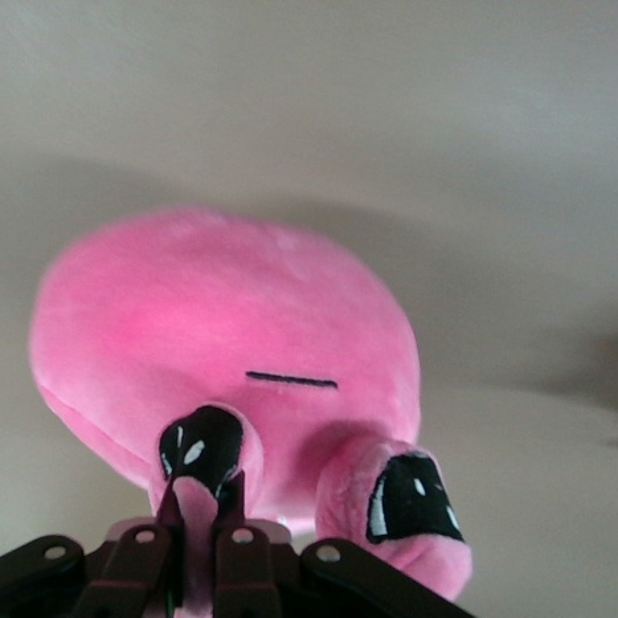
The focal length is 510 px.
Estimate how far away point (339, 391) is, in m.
0.177
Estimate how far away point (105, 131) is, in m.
0.392
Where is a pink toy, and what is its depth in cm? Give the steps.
Pixel: (174, 311)
Edge pixels: (103, 457), (418, 375)
Span in the image = sqrt((418 - 103)^2 + (457 - 375)^2) = 325 px
True span: about 12.5 cm
Depth = focal length * true span / span in the image = 510 * 12.5 / 325 = 19.6 cm
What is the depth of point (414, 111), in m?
0.381
